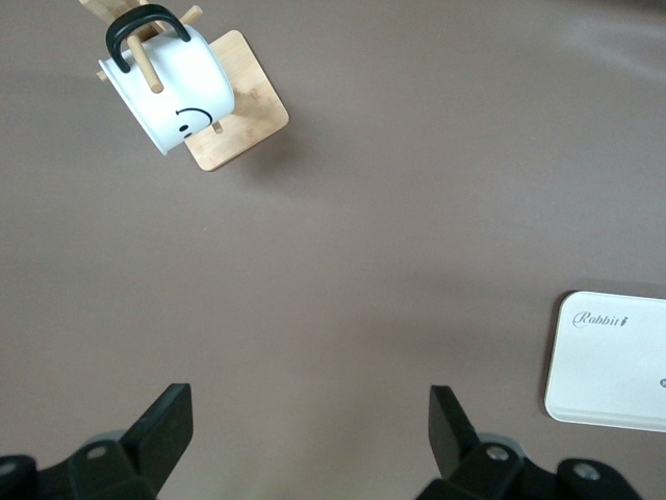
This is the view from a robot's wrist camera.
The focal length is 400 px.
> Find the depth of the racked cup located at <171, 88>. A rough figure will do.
35 cm.
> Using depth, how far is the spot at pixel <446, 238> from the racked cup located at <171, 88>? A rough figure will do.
45 cm.
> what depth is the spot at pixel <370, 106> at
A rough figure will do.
63 cm.
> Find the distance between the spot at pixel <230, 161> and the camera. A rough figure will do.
64 cm.
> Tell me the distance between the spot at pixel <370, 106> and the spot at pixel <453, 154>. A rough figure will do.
15 cm.
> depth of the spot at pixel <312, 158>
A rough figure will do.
64 cm.
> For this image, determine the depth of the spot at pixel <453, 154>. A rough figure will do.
63 cm.
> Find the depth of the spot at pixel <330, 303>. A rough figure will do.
66 cm.
